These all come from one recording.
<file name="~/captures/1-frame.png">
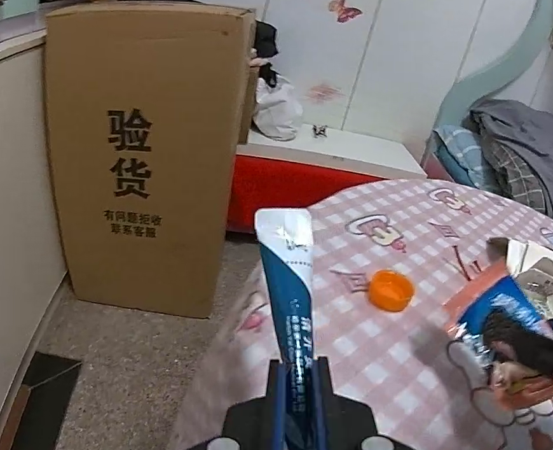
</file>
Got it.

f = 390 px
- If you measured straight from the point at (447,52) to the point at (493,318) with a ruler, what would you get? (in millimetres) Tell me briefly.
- ~1490 mm
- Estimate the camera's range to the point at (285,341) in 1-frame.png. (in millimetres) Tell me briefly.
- 123 mm from the camera.
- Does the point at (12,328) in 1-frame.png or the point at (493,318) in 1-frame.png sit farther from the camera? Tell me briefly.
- Looks like the point at (12,328) in 1-frame.png.
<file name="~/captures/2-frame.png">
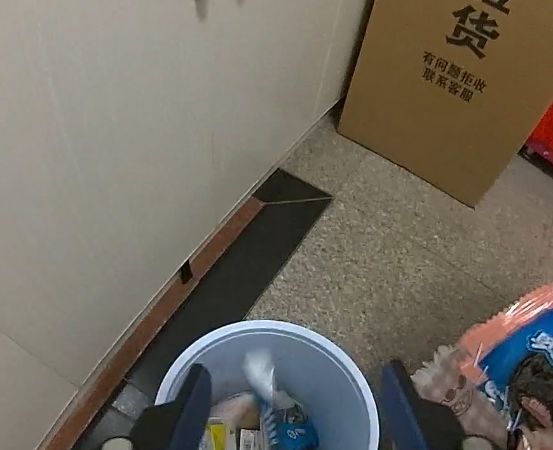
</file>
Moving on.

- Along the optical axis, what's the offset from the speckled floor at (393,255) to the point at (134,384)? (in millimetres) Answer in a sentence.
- Depth difference is -214 mm.
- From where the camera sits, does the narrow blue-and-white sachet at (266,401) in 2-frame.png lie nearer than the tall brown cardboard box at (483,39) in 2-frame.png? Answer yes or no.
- yes
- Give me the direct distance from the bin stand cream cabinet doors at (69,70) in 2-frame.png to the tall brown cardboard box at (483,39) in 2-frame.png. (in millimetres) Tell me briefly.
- Just about 746 mm.
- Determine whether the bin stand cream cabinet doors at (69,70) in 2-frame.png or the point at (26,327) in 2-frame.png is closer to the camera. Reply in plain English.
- Should be the bin stand cream cabinet doors at (69,70) in 2-frame.png.
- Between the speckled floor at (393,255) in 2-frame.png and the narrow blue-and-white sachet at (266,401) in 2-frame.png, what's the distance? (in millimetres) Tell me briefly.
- ~443 mm
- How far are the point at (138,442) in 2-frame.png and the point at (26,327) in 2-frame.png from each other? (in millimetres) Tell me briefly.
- About 377 mm.
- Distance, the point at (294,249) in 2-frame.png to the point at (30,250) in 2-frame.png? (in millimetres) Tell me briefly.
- Looks like 558 mm.
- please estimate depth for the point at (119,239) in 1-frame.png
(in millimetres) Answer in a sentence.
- I'd estimate 956 mm.
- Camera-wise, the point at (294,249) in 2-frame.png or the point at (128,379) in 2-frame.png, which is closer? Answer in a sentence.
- The nearer one is the point at (128,379) in 2-frame.png.
